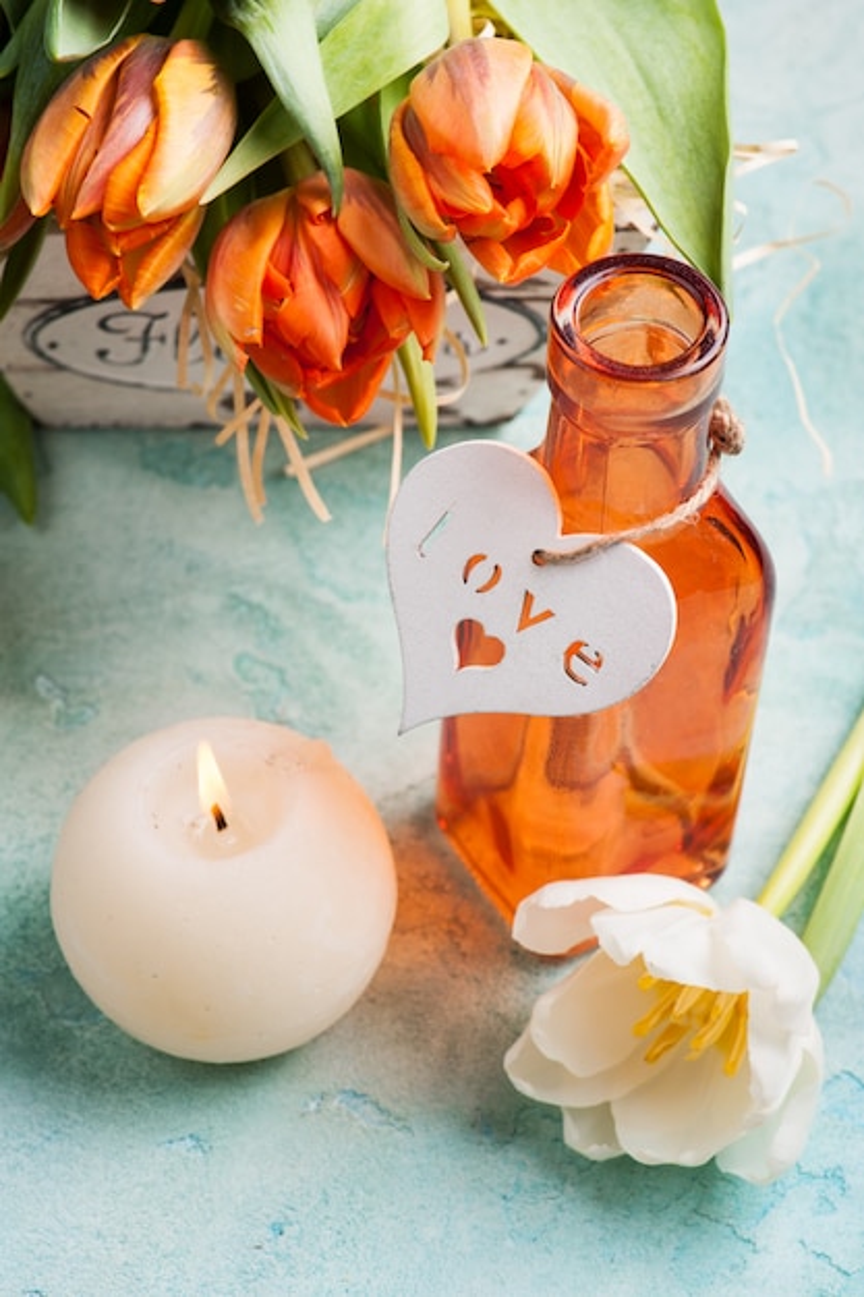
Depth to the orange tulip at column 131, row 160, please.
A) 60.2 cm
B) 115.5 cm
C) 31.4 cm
A
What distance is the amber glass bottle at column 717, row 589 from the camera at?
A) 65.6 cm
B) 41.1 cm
A
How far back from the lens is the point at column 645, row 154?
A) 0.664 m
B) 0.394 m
A
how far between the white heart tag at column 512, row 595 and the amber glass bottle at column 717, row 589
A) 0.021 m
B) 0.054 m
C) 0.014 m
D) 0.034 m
B
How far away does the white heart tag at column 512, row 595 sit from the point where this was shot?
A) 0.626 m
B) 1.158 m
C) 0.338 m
A
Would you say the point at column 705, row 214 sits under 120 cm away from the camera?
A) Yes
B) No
A
